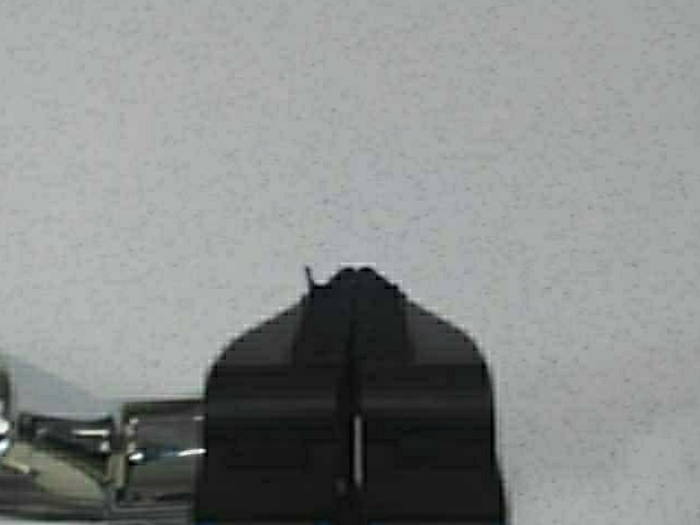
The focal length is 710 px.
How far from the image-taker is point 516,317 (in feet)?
1.331

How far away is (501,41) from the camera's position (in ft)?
1.559

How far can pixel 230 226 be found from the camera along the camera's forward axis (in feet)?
1.446

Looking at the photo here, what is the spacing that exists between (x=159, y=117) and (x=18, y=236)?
0.116 m

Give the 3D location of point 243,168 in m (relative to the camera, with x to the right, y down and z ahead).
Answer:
(-0.068, -0.060, 0.455)

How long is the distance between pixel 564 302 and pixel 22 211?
338mm

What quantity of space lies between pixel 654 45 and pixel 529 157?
0.122 m

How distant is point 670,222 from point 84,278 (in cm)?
35.3

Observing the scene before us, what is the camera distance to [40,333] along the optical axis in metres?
0.423

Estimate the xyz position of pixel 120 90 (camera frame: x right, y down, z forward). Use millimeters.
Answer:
(-155, -117, 486)

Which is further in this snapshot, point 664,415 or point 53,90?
point 53,90

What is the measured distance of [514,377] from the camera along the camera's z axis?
39.4cm

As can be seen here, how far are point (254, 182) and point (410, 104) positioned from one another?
4.49 inches

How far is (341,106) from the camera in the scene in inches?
18.38

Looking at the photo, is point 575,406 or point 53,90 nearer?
point 575,406

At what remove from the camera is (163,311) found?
0.421 meters

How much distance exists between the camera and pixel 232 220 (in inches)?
17.41

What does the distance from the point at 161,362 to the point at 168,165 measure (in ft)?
0.425

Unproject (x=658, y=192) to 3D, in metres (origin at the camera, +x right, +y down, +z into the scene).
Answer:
(0.188, -0.043, 0.425)

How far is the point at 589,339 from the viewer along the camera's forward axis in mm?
397
